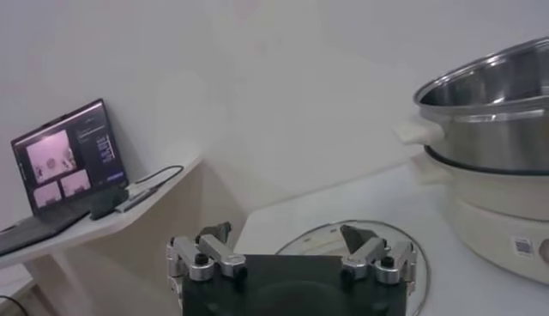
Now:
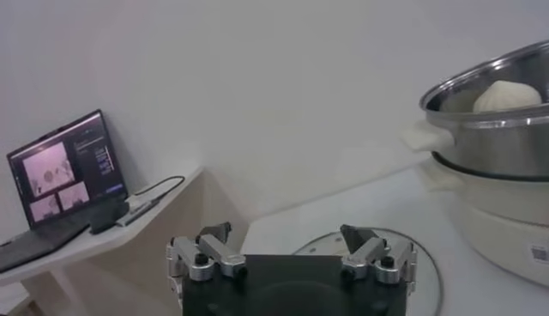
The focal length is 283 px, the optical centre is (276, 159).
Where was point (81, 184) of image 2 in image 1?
[83, 171]
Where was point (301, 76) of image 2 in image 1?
[301, 69]
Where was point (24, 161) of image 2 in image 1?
[27, 147]
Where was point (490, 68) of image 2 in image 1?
[485, 64]
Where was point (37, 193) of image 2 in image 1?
[40, 180]
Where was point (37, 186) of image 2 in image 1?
[40, 173]
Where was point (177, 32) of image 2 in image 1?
[179, 22]
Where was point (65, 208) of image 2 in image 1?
[67, 194]
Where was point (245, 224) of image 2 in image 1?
[244, 214]
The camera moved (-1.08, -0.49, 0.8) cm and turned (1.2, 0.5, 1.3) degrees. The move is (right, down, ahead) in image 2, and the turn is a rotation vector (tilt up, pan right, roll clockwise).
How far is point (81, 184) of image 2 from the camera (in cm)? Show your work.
In image 1: (83, 171)
Lens distortion: small
Corrected for the turn = (83, 171) rotated by (-1.2, -0.5, -1.3) degrees = (80, 181)
Disparity in y = 181 - 184 = -3 px, too small to triangulate
Depth: about 79.2 cm
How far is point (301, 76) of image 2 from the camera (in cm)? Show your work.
In image 1: (301, 69)
Lens distortion: small
Corrected for the turn = (301, 69) rotated by (-1.2, -0.5, -1.3) degrees = (296, 75)
Disparity in x = 296 - 301 = -5 px, too small to triangulate
Depth: about 67.7 cm
